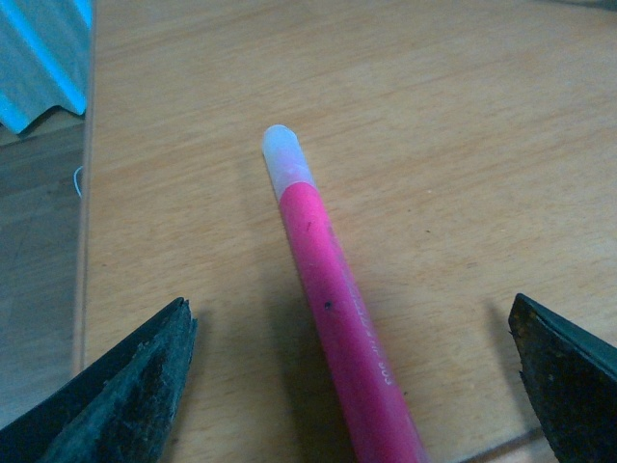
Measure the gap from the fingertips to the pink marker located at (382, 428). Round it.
3 cm

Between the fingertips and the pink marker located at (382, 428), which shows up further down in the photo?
the pink marker located at (382, 428)

